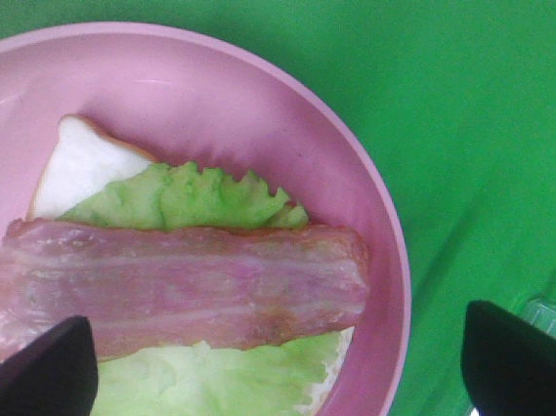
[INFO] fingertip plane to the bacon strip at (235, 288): 5.0 cm
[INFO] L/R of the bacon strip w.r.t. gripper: left
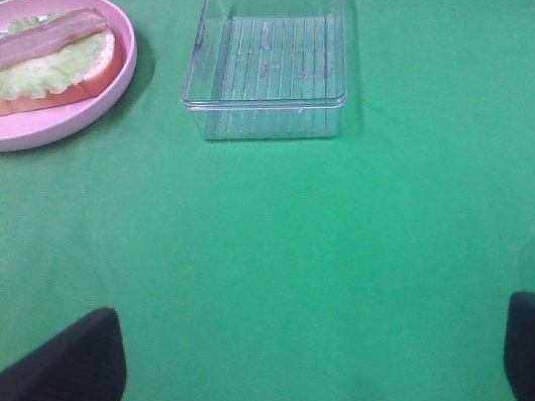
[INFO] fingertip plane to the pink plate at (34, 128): 35.0 cm
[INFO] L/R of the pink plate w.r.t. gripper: left
